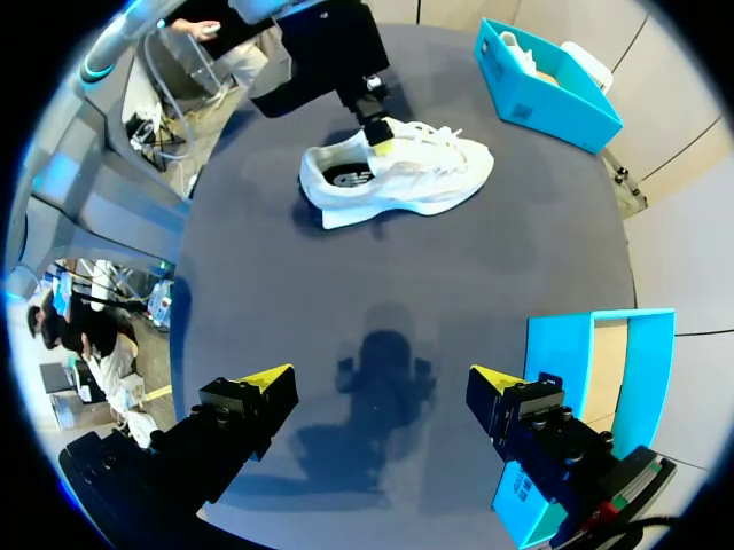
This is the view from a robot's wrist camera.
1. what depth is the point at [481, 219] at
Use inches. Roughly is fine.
14 inches
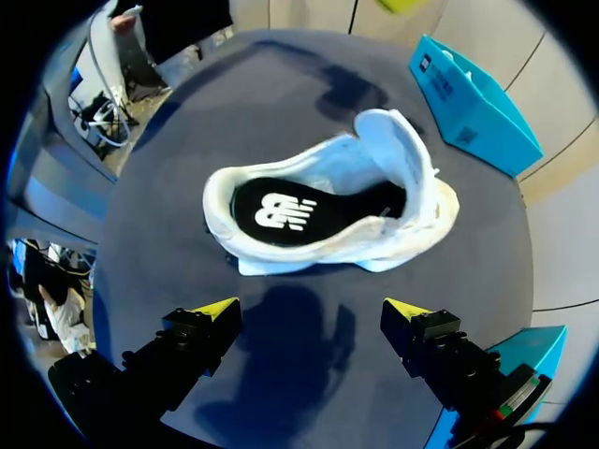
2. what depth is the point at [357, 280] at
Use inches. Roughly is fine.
9 inches
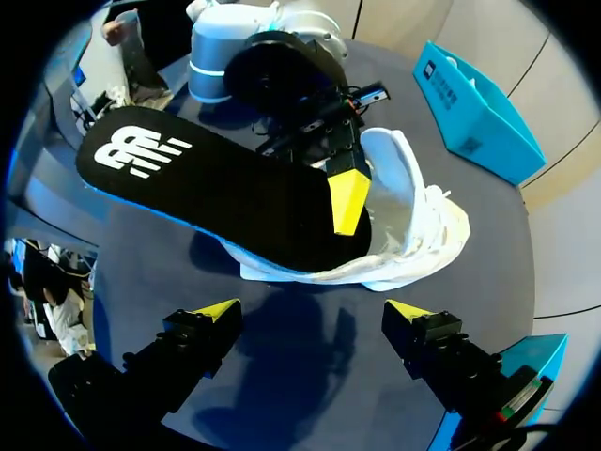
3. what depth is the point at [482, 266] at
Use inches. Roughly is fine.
10 inches
